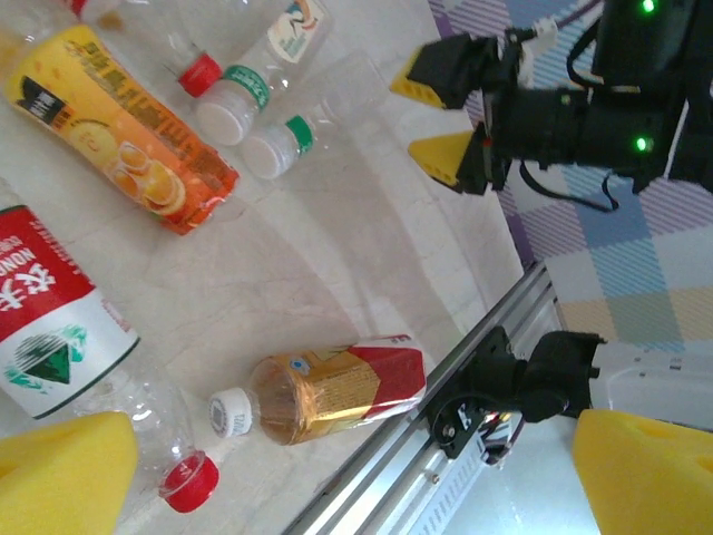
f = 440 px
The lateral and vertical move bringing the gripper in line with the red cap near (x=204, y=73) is 10.4 cm to the left and 6.2 cm up.
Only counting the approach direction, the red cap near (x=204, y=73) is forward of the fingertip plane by 27.3 cm.
